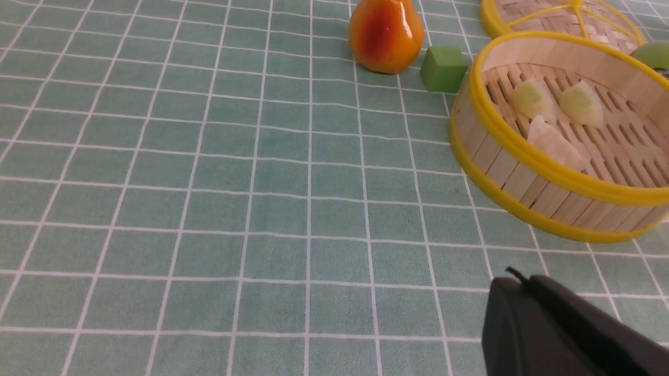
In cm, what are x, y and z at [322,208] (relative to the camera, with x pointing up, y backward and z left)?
(-1.2, -39.0, 1.2)

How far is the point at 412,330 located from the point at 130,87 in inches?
13.35

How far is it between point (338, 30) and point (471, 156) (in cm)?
24.0

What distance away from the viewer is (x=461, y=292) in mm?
358

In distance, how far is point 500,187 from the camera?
1.344 feet

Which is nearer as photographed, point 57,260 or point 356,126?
point 57,260

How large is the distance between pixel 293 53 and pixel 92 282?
0.316m

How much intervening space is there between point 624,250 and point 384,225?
209 millimetres

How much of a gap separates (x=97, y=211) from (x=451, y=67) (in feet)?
1.168

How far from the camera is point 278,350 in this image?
0.311m

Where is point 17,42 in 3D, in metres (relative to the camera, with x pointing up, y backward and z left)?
(0.152, -0.472, 0.319)

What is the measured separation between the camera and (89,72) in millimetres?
457

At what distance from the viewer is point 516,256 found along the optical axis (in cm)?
38.6

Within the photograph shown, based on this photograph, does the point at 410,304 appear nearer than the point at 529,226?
Yes

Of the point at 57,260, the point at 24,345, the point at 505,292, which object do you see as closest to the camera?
the point at 505,292

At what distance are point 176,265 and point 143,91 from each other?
197mm

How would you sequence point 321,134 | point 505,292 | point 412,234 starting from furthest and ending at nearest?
point 321,134 → point 412,234 → point 505,292

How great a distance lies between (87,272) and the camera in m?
0.327

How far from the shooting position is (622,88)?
50.2cm

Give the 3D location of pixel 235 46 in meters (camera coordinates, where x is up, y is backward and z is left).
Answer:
(0.160, -0.514, 0.110)

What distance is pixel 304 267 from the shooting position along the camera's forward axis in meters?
0.352

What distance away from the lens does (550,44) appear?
50.3cm
